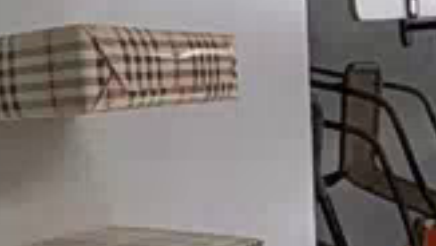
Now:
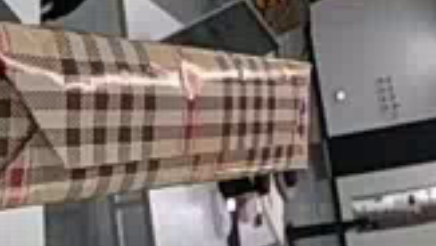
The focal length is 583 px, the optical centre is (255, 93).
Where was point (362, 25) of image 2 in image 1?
out of view
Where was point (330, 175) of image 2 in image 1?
out of view
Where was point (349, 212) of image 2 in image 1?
out of view
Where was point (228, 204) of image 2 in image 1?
out of view
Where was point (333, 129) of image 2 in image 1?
out of view
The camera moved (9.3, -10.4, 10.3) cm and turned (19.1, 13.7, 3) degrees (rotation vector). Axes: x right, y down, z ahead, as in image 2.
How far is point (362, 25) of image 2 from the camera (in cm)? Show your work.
Match in image 1: out of view, so can't triangulate
Depth by eye ≈ 1009.9 cm
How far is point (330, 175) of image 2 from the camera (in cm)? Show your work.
Match in image 1: out of view, so can't triangulate
Depth by eye ≈ 962.7 cm
